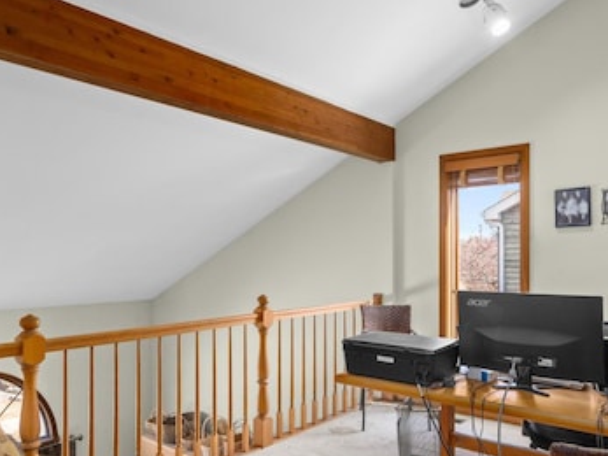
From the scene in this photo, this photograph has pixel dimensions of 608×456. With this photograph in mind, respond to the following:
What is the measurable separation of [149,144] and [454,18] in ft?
7.47

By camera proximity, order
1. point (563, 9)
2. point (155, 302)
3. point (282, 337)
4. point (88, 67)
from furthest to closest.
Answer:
point (155, 302), point (282, 337), point (563, 9), point (88, 67)

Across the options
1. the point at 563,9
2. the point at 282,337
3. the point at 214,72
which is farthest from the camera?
the point at 282,337

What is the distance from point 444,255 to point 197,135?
2326mm

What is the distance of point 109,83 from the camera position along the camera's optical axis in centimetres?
266

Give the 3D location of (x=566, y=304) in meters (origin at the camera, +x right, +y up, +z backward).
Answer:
(0.98, -0.29, -2.00)

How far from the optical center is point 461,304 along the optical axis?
88.1 inches

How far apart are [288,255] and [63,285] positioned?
86.5 inches

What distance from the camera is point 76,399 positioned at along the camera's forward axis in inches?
225

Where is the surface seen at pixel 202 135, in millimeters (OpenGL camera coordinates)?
(-727, 644, -3778)

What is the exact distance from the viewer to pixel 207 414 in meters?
5.86

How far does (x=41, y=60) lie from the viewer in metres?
2.38

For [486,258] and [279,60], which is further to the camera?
[486,258]

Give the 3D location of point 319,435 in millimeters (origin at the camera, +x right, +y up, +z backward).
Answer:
(110, -1524, -3790)

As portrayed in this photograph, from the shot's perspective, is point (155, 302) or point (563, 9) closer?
point (563, 9)

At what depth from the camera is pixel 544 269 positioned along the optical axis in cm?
416

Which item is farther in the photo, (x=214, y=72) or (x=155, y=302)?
(x=155, y=302)

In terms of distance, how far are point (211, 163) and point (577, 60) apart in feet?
9.34

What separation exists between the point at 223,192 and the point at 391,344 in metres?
2.75

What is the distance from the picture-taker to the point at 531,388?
83.7 inches

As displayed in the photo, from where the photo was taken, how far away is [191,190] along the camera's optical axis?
4.40m

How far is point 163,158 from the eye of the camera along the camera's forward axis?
12.4 feet

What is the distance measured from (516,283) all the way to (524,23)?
202 cm
